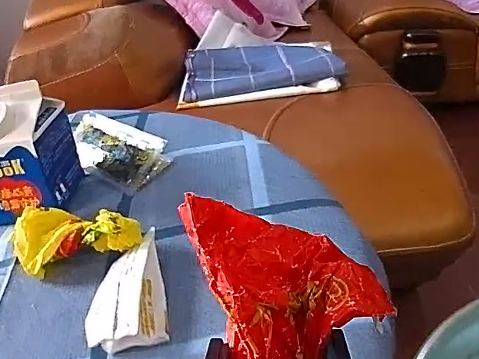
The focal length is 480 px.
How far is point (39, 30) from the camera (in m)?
1.110
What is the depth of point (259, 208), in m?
0.332
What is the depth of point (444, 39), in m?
1.604
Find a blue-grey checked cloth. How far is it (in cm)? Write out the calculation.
Location: (252, 67)
Edge pixels: (185, 76), (345, 65)
Apparent size = sqrt((345 - 185)^2 + (76 - 65)^2) = 160 px
Physical size: about 37.8 cm
Depth = focal length * physical size / apparent size = 480 * 37.8 / 160 = 113.4 cm
